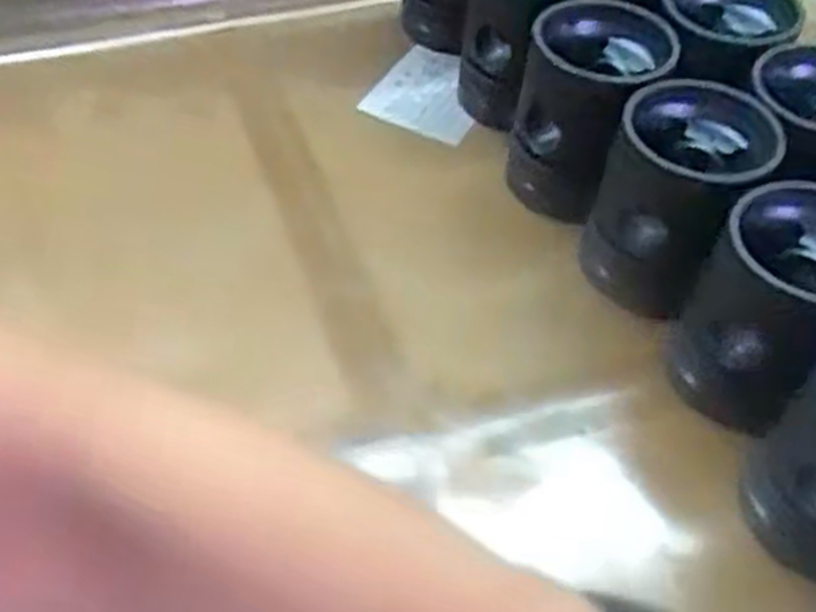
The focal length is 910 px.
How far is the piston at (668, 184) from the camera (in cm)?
56.0
